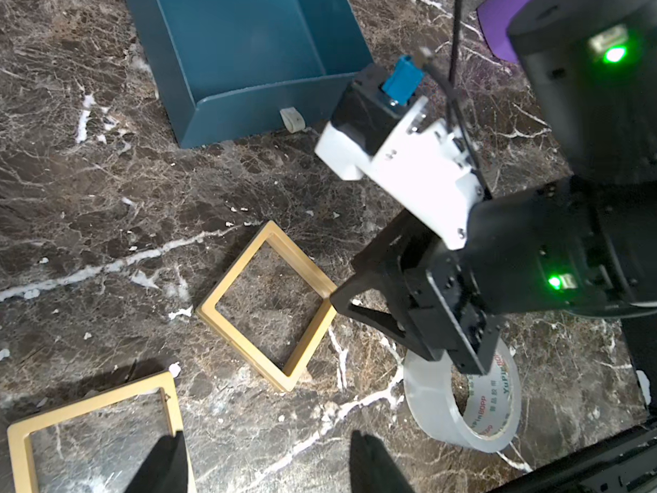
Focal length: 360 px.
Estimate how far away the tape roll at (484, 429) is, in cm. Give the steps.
Physical size ~ 10.2 cm
Opposite edges: (409, 406), (520, 394)
Apparent size = sqrt((520 - 409)**2 + (406 - 394)**2) = 112 px
Depth = focal length * physical size / apparent size = 360 * 10.2 / 112 = 32.8 cm
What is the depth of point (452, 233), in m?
0.172
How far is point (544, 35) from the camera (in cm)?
10.9
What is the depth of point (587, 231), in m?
0.139
